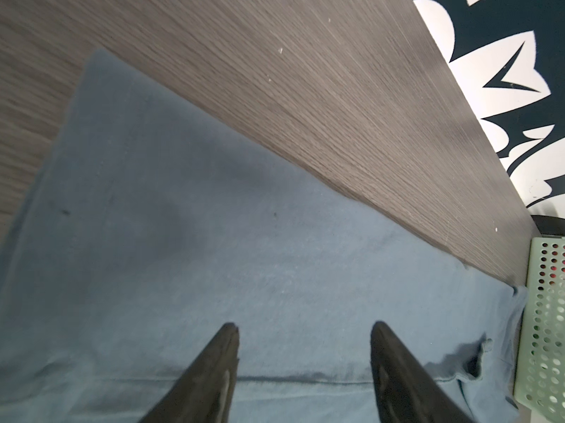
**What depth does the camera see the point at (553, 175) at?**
40.8 cm

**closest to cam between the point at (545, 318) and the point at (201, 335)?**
the point at (201, 335)

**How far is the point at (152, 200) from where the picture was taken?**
11.9 cm

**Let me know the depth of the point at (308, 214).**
16.5 cm

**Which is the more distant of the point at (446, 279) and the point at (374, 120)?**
the point at (446, 279)

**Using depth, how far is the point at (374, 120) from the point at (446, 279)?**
20.4 cm

